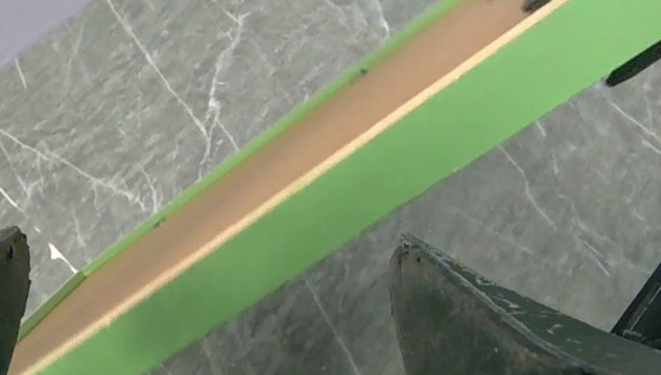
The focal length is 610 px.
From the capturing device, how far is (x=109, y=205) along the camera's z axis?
23.73 inches

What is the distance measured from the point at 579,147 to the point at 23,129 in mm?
595

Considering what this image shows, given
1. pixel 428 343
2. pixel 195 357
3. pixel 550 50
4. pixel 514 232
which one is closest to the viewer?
pixel 428 343

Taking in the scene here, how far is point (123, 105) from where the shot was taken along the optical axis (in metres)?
0.679

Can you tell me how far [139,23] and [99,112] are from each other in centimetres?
15.0

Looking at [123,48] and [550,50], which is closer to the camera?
[550,50]

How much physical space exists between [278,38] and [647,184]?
1.332ft

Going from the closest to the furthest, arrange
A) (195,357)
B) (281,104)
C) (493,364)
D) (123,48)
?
(493,364) → (195,357) → (281,104) → (123,48)

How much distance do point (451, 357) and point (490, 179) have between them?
512 mm

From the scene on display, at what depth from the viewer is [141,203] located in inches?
23.79

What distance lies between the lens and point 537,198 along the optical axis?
23.34 inches

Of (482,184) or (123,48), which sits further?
(123,48)

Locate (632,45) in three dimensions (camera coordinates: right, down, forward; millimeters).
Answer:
(69, -33, 152)

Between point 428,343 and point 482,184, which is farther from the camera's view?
point 482,184

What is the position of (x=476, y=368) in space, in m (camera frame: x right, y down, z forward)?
(0.022, 0.028, 0.101)

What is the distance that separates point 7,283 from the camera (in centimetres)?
12.5

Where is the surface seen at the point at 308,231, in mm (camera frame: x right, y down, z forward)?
(-7, 12, 169)

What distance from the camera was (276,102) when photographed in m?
0.670

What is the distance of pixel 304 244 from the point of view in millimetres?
170

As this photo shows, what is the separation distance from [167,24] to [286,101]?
8.25 inches

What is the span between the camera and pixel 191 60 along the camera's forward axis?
71.2 centimetres

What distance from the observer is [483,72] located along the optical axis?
0.506ft

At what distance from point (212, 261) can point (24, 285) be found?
0.172 ft
